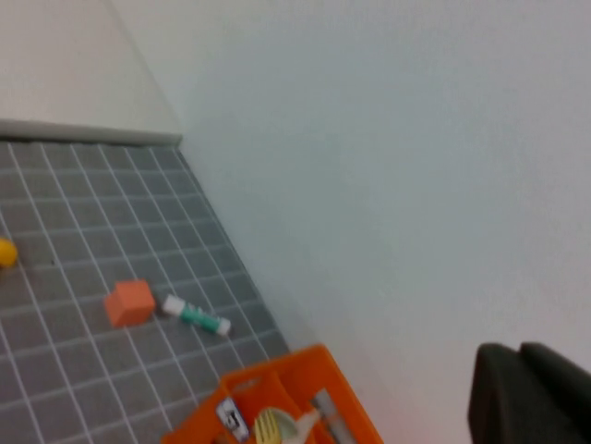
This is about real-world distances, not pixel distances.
Say how far the point at column 347, row 161 is from the point at column 247, row 183.
Answer: Estimated: 176 mm.
closer to camera: the point at column 371, row 184 or the point at column 247, row 183?
Answer: The point at column 371, row 184.
Estimate the distance from the camera to the point at column 383, row 16.
Answer: 613 mm or so.
